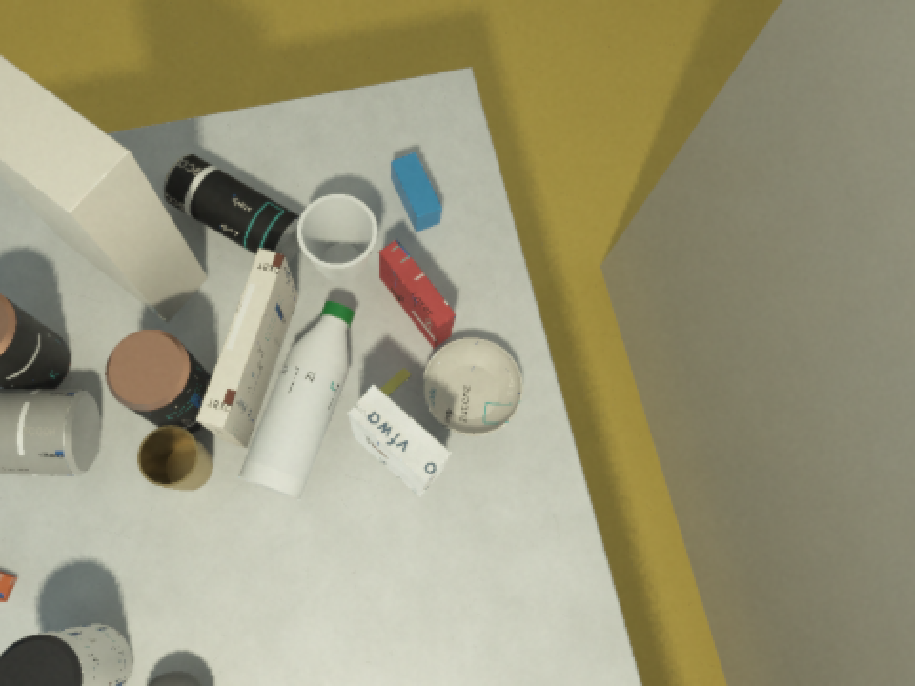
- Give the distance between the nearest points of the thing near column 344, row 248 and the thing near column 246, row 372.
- ~20 millimeters
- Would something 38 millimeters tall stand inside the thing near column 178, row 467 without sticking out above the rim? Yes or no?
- Yes
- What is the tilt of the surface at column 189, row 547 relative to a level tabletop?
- ~0°
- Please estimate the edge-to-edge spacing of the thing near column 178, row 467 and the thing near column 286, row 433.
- ~29 millimeters
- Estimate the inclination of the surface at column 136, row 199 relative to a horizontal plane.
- ~90°
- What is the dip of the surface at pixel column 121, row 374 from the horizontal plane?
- ~1°
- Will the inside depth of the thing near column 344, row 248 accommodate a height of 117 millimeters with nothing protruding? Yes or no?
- No
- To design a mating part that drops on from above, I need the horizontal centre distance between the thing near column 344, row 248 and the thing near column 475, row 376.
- ~177 millimeters
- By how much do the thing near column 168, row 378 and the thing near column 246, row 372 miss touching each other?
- ~15 millimeters
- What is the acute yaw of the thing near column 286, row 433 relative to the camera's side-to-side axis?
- ~72°
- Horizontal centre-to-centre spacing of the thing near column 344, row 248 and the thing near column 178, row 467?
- ~240 millimeters
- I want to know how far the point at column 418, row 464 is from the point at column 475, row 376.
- ~164 millimeters
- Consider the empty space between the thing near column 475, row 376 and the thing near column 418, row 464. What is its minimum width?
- ~29 millimeters
